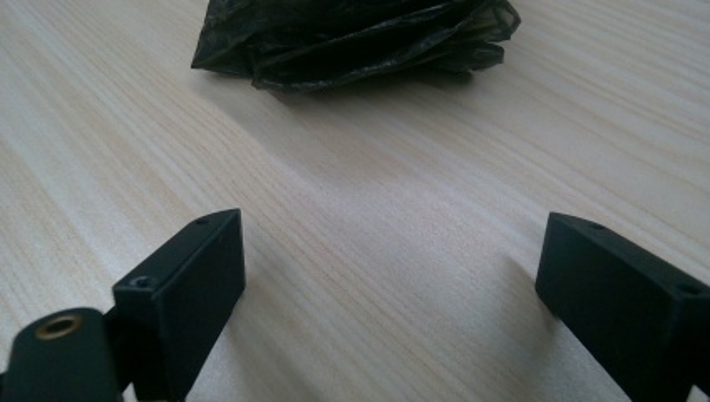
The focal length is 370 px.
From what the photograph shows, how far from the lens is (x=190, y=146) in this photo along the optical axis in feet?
0.41

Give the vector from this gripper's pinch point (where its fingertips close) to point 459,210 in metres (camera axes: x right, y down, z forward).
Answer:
(0.024, -0.004, 0.002)

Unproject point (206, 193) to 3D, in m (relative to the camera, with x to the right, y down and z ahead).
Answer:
(-0.047, -0.002, 0.117)

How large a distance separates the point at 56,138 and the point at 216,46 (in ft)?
0.21

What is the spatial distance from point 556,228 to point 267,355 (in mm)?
77

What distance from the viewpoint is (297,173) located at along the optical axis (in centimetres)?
12.1

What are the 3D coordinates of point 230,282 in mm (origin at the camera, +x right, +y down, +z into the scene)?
(-27, 18, 80)

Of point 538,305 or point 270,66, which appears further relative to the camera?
point 270,66

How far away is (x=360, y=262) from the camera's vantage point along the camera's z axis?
0.348ft

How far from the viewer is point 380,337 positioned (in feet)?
0.32

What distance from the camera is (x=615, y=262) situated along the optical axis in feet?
0.22

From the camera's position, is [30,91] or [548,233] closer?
[548,233]

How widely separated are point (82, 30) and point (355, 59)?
12.2cm

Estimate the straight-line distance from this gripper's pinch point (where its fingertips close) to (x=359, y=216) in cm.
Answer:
0.8

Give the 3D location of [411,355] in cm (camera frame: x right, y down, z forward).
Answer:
(1.5, 4.0, 9.4)

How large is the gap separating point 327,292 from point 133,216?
6.6cm

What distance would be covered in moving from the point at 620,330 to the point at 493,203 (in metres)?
0.06

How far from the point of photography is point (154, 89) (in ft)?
0.45

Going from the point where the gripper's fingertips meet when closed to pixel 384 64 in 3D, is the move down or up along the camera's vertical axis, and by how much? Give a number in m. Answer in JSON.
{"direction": "up", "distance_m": 0.054}

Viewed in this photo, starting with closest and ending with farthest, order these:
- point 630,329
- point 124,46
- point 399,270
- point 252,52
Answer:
point 630,329 < point 399,270 < point 252,52 < point 124,46

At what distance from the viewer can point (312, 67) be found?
0.419 feet

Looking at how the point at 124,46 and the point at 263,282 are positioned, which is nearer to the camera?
the point at 263,282

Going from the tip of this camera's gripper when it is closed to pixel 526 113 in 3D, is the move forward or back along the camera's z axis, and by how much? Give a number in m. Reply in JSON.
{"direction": "forward", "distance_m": 0.022}

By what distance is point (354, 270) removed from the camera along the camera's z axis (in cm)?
10.5

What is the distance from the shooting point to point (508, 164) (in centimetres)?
12.3

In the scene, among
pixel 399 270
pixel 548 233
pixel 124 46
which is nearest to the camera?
pixel 548 233
